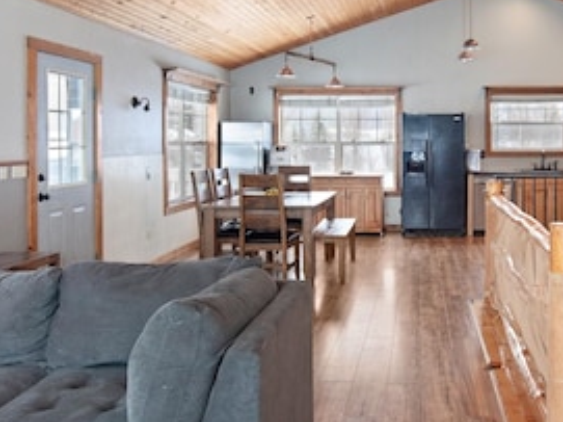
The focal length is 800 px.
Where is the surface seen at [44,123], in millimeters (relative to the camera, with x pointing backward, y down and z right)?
(-6460, -657, -1756)

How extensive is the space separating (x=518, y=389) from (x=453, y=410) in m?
0.42

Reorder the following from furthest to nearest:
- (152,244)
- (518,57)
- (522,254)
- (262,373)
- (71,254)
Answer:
(518,57) → (152,244) → (71,254) → (522,254) → (262,373)

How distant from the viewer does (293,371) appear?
2.81 m

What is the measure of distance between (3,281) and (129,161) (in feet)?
16.5

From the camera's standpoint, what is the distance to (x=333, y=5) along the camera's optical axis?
9.66 metres

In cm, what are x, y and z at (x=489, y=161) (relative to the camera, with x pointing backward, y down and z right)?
(-1151, -74, 306)

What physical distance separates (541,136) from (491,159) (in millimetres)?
834

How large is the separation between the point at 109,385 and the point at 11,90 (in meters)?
3.70

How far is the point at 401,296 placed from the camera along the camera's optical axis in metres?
6.76

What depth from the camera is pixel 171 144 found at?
9708 mm

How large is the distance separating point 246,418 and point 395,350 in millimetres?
2845

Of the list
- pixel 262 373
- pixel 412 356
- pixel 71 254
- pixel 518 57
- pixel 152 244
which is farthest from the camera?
pixel 518 57

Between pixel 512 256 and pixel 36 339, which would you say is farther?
pixel 512 256

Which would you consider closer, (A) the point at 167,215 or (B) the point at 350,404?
(B) the point at 350,404

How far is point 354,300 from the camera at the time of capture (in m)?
6.62

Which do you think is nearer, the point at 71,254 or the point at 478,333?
the point at 478,333

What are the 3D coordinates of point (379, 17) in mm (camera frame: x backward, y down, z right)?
(-11623, -2806, 1432)

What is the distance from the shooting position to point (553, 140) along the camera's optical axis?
11.5 meters

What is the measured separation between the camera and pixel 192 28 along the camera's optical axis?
28.2 feet

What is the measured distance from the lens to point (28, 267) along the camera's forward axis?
17.1ft

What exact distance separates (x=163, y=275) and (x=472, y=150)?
8.85 m

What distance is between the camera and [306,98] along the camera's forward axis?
12.2 m
